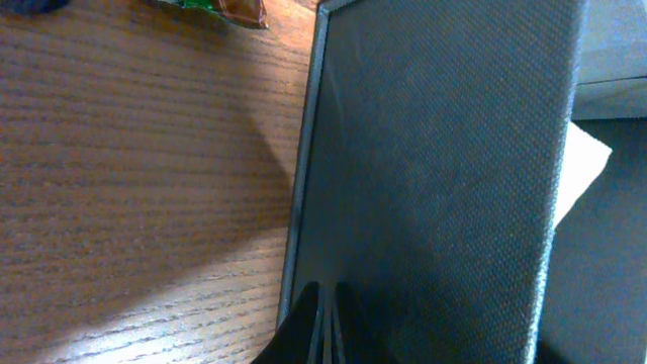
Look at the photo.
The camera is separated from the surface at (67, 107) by 8 cm.
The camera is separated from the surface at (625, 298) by 19 cm.
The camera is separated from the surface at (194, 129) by 10 cm.
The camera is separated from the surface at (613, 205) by 19 cm.
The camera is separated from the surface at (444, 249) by 7 cm.
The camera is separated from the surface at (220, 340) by 11 cm.
